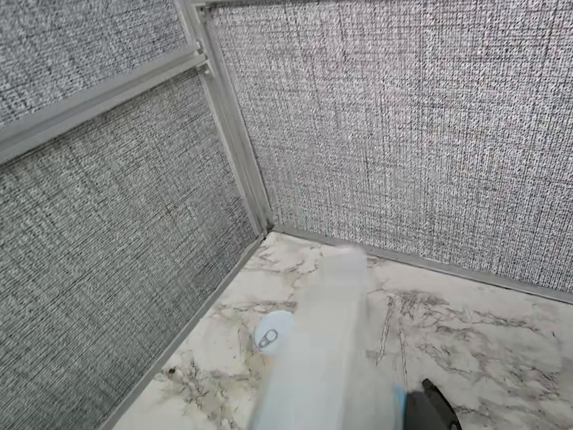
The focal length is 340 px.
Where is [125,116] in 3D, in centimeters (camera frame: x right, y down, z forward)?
(-24.4, -14.3, 58.8)

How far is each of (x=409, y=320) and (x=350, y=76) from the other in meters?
0.403

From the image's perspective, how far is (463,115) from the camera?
0.477 meters

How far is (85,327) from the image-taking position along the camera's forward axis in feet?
1.930

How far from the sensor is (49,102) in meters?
0.507

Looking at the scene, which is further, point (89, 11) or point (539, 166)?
point (89, 11)

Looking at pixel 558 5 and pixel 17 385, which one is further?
pixel 17 385

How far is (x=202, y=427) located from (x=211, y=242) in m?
0.339

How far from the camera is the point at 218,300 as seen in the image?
727 mm

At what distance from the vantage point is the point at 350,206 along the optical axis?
0.703 metres

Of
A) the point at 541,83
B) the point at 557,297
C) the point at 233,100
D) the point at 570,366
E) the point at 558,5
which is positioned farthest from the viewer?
the point at 233,100

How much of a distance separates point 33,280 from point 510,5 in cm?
70.2

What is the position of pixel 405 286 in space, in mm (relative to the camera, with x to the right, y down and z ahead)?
(233, 129, 629)

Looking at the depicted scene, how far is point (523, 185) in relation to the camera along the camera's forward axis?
18.83 inches

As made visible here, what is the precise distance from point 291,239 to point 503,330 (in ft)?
1.584

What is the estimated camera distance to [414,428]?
0.248 ft

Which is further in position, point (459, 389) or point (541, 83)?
point (459, 389)

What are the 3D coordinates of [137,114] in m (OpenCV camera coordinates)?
(-0.232, -0.151, 0.604)

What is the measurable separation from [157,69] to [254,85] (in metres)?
0.161

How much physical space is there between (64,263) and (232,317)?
0.907 feet

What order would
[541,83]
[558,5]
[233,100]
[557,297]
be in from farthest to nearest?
[233,100] > [557,297] > [541,83] > [558,5]

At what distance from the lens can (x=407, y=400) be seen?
3.30 inches

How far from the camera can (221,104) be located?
71.2cm
